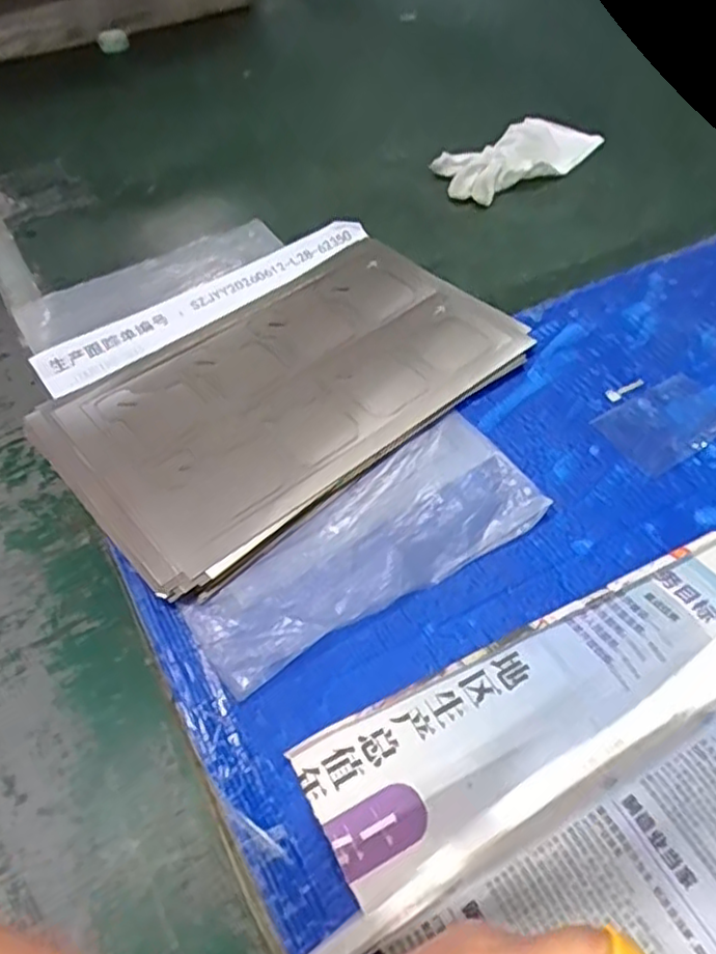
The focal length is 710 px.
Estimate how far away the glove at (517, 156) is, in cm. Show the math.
Endpoints: (449, 197), (600, 134)
Actual span ≈ 15.9 cm
Apparent span = √((600 - 449)² + (197 - 134)²) = 164 px
Depth = focal length · actual span / apparent span = 710 · 15.9 / 164 = 68.8 cm
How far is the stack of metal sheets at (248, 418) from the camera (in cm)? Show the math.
Endpoints: (100, 529), (440, 277)
Actual span ≈ 29.6 cm
Apparent span = √((440 - 100)² + (529 - 277)²) = 423 px
Depth = focal length · actual span / apparent span = 710 · 29.6 / 423 = 49.7 cm
